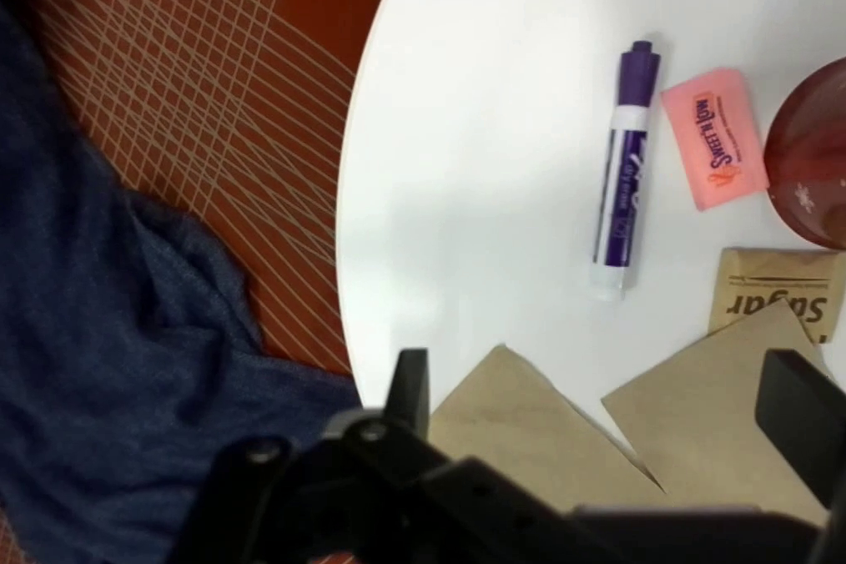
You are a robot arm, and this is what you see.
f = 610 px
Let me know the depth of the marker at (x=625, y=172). 30.1 cm.
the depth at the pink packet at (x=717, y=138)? 29.7 cm.
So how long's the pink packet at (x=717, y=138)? 6.2 cm.
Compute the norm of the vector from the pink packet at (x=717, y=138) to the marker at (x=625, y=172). 4.6 cm.
